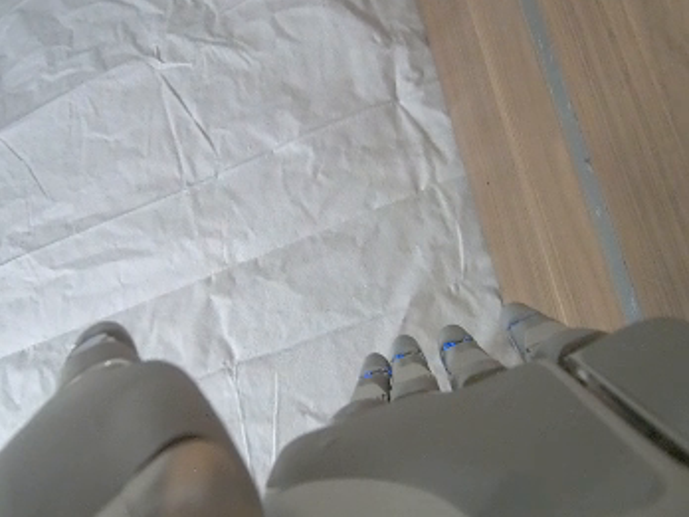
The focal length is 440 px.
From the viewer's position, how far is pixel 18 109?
2.125ft

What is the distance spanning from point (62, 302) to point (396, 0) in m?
0.583

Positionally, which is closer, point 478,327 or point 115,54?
point 478,327

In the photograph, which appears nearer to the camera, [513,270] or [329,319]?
[513,270]

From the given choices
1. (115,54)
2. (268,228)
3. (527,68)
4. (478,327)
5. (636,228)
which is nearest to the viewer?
(636,228)

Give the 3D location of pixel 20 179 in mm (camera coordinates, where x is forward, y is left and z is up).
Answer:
(624, 494, 111)

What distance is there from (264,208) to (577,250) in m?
0.368

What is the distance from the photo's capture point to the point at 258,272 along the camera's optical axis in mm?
552

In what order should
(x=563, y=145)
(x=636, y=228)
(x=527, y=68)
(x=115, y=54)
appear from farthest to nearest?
(x=115, y=54) → (x=527, y=68) → (x=563, y=145) → (x=636, y=228)

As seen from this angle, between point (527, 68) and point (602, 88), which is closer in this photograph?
point (602, 88)

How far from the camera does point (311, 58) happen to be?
0.585 metres

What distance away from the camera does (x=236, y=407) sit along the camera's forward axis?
51.8 centimetres

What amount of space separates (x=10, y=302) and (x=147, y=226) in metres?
0.238

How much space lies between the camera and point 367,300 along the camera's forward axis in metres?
0.530

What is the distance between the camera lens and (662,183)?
8.14 inches

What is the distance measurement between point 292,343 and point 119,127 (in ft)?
1.256

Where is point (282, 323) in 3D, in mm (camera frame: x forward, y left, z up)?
(535, 79, -76)

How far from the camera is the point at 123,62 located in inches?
24.60

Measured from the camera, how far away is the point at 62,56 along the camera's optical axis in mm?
649

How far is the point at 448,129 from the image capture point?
1.835 ft

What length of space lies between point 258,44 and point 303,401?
43.4 cm

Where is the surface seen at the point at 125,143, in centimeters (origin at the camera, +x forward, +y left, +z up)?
(60.5, 31.4, 15.0)

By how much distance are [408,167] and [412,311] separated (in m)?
0.163
